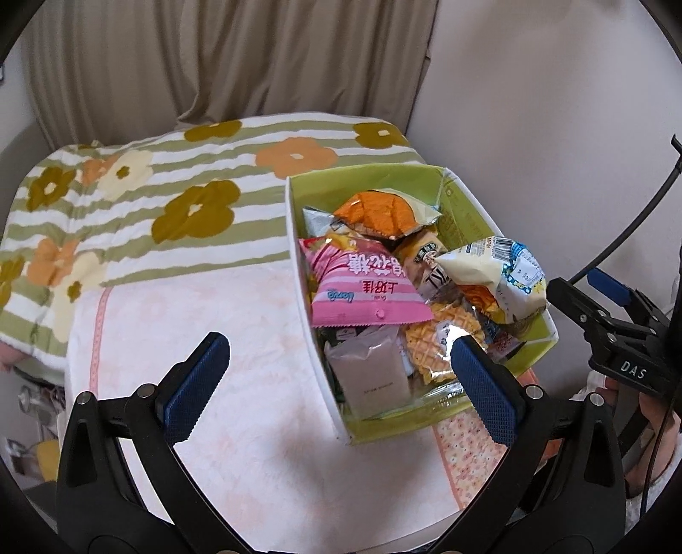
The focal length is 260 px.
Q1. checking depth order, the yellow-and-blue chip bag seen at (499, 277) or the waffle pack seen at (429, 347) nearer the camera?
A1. yellow-and-blue chip bag

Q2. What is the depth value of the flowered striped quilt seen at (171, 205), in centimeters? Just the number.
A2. 70.3

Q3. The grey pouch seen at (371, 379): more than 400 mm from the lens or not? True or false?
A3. false

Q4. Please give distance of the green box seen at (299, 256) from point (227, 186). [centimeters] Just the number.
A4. 66.1

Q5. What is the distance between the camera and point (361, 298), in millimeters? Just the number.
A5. 243

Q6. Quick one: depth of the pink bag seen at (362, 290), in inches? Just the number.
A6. 9.6

